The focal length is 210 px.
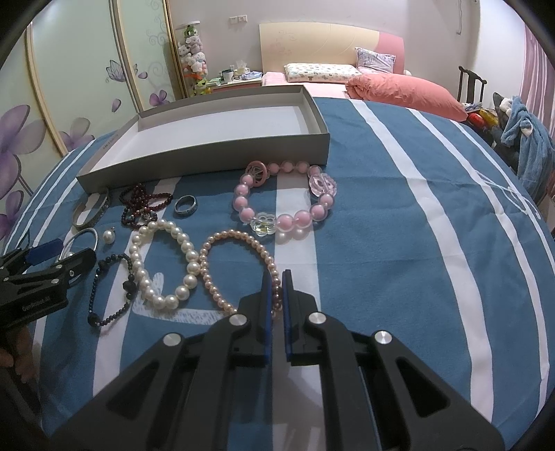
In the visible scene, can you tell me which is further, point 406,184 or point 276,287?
point 406,184

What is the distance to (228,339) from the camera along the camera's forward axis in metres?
0.063

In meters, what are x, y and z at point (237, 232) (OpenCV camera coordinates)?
(-0.028, 0.005, 0.149)

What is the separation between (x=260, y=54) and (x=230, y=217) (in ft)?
7.137

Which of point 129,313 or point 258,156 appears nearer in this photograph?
point 129,313

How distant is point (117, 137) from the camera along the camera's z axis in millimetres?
267

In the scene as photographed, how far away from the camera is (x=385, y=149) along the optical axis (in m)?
0.221

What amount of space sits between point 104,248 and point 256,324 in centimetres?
17.4

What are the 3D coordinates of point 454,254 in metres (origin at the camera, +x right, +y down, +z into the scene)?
(0.144, 0.023, 0.126)

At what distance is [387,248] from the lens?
137 millimetres

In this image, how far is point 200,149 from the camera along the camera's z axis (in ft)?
0.588

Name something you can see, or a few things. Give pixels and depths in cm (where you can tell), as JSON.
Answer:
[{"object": "tray", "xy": [208, 151], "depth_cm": 18.2}, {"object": "small pink pearl bracelet", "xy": [239, 266]}, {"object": "pink bead bracelet", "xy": [284, 204]}]

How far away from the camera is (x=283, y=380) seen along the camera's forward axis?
0.091 meters

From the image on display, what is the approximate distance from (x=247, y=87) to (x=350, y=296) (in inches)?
76.78

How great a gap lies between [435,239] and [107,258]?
27.4 cm

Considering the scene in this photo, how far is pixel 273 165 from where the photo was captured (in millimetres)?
188

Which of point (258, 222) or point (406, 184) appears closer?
point (258, 222)

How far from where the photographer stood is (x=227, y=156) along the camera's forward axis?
188 millimetres
